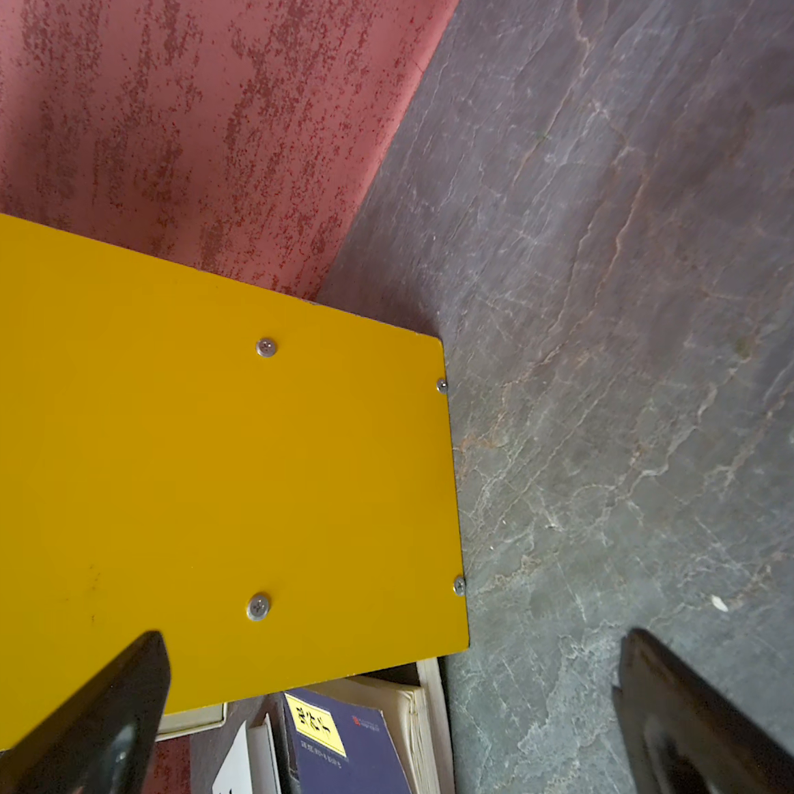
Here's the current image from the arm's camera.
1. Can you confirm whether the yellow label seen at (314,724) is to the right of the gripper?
no
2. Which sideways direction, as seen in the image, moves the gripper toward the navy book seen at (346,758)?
left
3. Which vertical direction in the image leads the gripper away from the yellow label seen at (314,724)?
up
